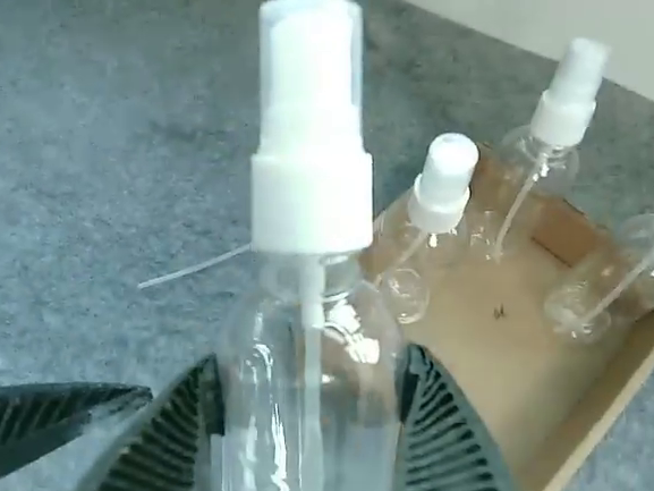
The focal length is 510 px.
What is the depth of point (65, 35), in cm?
41.0
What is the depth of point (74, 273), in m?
0.321
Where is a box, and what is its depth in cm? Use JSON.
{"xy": [546, 394], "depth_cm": 28.5}
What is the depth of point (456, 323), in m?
0.303
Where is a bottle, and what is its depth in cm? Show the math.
Location: (622, 280)
Edges: (602, 246), (645, 313)
Size in the image = √((645 - 602)² + (313 - 246)²) = 80 px
Actual size ≈ 4.4 cm
Depth = focal length · actual size / size in the image = 510 · 4.4 / 80 = 28.1 cm
